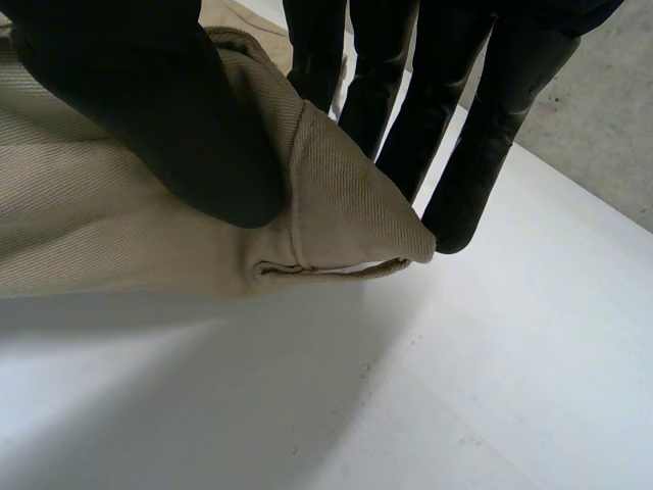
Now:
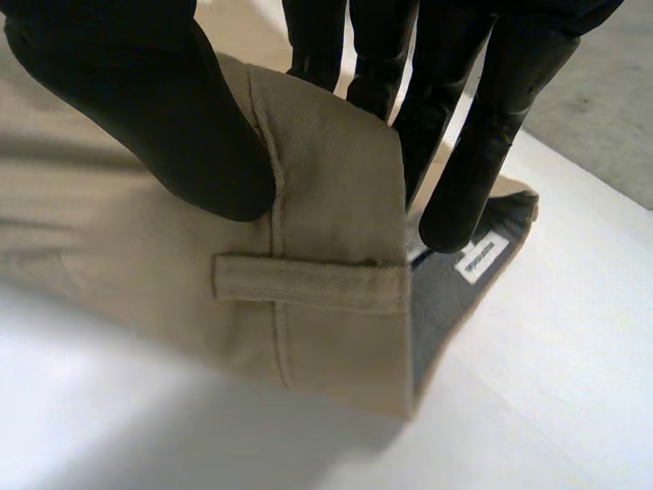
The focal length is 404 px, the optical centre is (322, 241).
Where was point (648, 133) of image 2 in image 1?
[621, 134]
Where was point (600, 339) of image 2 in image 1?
[581, 352]
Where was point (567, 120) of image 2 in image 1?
[540, 120]
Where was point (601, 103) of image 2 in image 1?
[574, 102]
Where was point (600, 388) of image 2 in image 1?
[584, 410]
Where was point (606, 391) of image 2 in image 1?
[590, 414]
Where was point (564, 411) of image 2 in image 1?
[545, 442]
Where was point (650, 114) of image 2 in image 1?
[622, 115]
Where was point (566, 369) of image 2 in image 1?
[546, 389]
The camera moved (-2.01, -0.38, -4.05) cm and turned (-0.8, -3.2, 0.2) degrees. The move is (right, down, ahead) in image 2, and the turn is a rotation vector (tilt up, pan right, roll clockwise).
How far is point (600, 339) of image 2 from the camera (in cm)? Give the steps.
Match in image 1: (581, 352)
Lens distortion: small
With the camera's turn undone = (581, 352) rotated by (0.8, 3.2, -0.2) degrees = (613, 349)
Shift in x = 613 - 600 = 13 px
Pixels from centre = 613 - 322 = 291 px
Depth = (focal length * move right - pixels from centre * move ahead) / shift = (404 * (-2.01) - 291 * (-4.05)) / 13 = (-812.04 - (-1178.55)) / 13 = 366.51 / 13 = 28.2 cm
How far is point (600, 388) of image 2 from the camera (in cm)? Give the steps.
Match in image 1: (584, 410)
Lens distortion: small
With the camera's turn undone = (584, 410) rotated by (0.8, 3.2, -0.2) degrees = (616, 409)
Shift in y = 409 - 388 = 21 px
Pixels from centre = 409 - 241 = 168 px
Depth = (focal length * move down - pixels from centre * move ahead) / shift = (404 * (-0.38) - 168 * (-4.05)) / 21 = (-153.52 - (-680.4)) / 21 = 526.88 / 21 = 25.1 cm
